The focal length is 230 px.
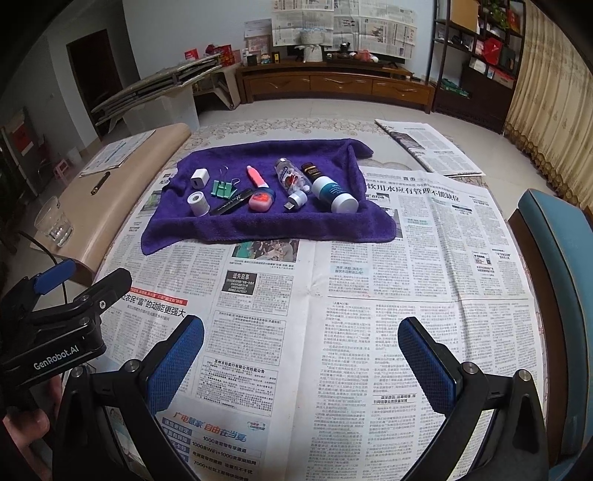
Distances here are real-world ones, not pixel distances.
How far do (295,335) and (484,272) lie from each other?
11.36 inches

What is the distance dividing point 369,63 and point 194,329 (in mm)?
2209

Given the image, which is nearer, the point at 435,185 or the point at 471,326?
the point at 471,326

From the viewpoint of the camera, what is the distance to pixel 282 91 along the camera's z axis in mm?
1707

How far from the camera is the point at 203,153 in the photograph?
415 mm

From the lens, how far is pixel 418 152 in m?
0.43

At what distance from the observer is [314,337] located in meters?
0.24

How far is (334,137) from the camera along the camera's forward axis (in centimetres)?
48.0

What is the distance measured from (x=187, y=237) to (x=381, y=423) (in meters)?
0.36

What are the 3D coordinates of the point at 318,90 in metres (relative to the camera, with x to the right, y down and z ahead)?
(0.157, -1.470, 1.675)

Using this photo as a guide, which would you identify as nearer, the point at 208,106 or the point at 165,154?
the point at 165,154

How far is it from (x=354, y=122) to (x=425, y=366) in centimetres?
61.6

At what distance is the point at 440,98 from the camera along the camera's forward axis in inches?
60.34

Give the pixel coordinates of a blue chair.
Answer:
[560, 259]

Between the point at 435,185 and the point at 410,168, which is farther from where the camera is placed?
the point at 410,168

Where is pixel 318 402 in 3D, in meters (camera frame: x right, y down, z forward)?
(0.018, 0.152, 0.195)

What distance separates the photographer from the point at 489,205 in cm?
34.3

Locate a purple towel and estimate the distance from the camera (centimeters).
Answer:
[259,225], 29.6 centimeters

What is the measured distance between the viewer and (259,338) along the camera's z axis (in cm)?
23.7
